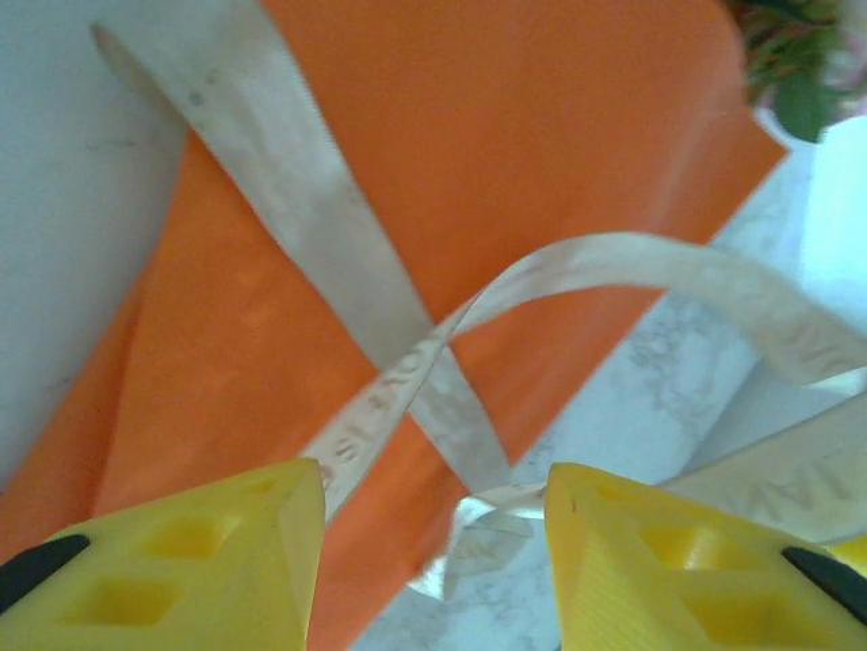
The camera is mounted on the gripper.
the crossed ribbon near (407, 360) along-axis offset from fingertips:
0.084 m
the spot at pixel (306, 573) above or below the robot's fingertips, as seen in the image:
below
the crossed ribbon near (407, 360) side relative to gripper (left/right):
left
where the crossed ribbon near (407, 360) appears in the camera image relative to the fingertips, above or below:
above
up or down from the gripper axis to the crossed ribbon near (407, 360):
down
